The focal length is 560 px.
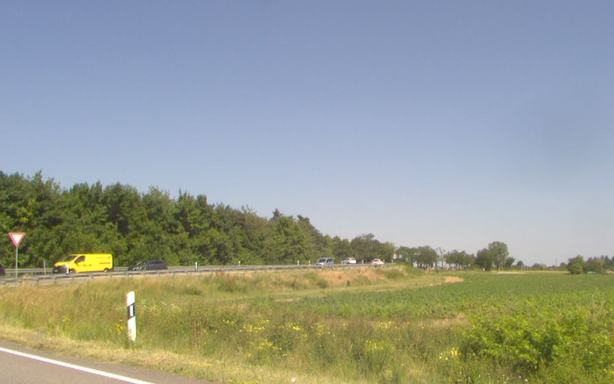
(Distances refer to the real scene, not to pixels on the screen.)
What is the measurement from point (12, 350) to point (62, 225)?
50.6 metres

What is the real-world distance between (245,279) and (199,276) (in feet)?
15.7

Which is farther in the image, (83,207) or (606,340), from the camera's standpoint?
(83,207)

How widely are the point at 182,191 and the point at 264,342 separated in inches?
2594

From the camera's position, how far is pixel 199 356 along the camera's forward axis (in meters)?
10.6

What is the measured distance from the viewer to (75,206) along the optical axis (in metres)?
60.9

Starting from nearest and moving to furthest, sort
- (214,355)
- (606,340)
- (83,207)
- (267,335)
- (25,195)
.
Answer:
(606,340)
(214,355)
(267,335)
(25,195)
(83,207)

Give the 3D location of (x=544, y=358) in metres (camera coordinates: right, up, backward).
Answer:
(3.45, -2.31, -7.85)

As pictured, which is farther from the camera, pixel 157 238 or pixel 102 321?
pixel 157 238

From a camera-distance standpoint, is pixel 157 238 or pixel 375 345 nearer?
pixel 375 345

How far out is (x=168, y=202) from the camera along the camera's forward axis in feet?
258

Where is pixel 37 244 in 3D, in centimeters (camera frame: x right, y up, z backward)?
(-2596, -497, -5406)

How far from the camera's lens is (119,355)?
8.72 meters

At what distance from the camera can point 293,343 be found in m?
10.9

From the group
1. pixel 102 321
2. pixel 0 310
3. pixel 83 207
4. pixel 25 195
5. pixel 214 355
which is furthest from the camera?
pixel 83 207

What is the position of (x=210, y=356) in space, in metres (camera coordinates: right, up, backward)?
(-1.91, -3.13, -10.80)

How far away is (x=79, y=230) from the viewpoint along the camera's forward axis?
192 ft

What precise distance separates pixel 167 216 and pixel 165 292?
31.0 metres

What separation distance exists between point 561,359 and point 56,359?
7631 millimetres

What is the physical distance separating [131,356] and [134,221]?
6014cm

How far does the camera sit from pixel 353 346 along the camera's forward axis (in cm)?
993

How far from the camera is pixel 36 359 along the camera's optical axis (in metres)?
8.63

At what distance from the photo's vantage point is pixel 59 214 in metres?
57.3
